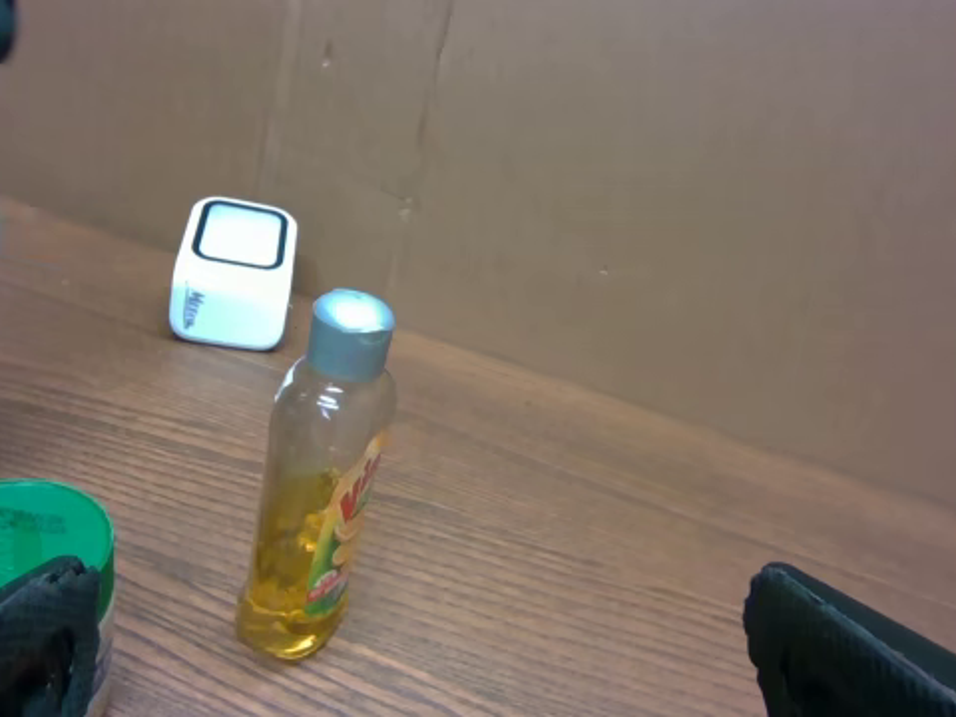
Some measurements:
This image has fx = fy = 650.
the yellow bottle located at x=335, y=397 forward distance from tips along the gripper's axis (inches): 5.5
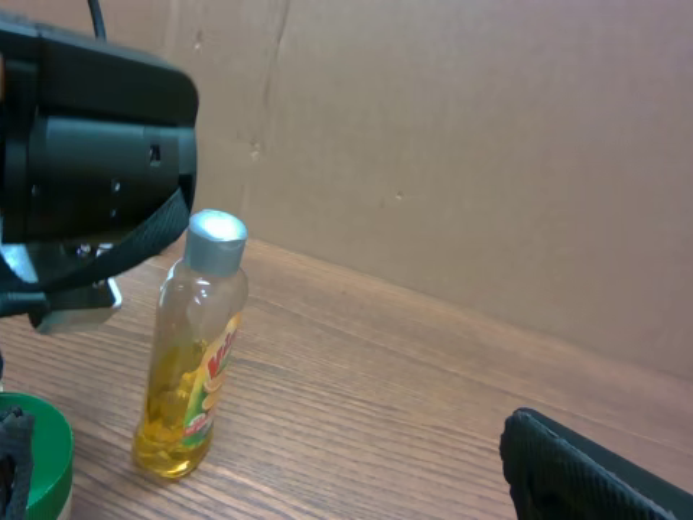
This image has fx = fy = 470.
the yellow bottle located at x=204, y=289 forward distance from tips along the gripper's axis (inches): 5.5
